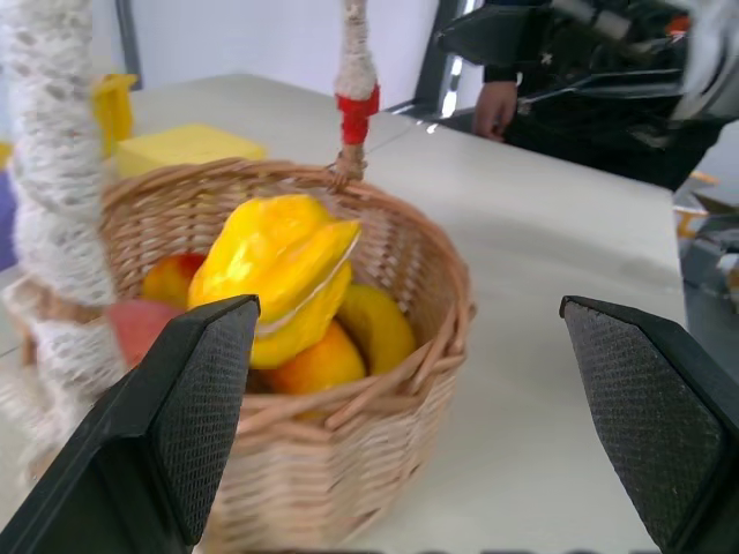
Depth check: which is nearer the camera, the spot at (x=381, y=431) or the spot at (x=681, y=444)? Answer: the spot at (x=681, y=444)
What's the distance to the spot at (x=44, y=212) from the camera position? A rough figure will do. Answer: 10 centimetres
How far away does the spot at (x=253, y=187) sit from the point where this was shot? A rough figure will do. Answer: 29 centimetres
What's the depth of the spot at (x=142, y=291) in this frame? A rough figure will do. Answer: 26 centimetres
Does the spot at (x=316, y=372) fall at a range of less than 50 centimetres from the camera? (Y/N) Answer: Y
